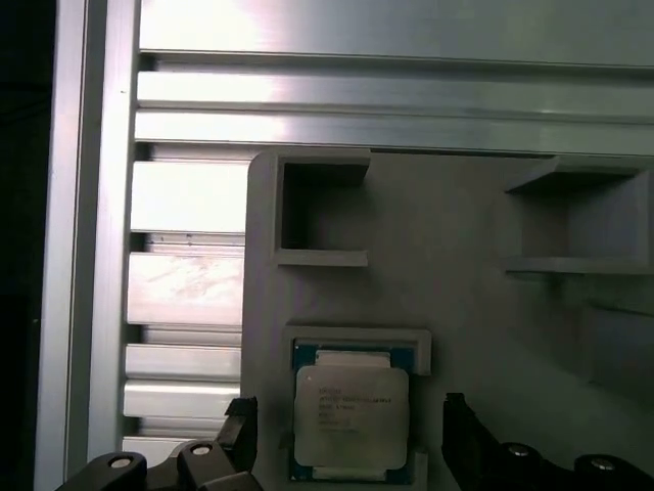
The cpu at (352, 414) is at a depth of 15.4 cm.
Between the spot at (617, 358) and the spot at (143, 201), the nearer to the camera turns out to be the spot at (617, 358).
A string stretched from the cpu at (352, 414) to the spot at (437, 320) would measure 5.2 cm.
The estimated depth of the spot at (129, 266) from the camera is 17.8 cm.
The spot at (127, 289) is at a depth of 17.8 cm.
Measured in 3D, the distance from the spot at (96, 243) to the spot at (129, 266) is 1.8 cm.
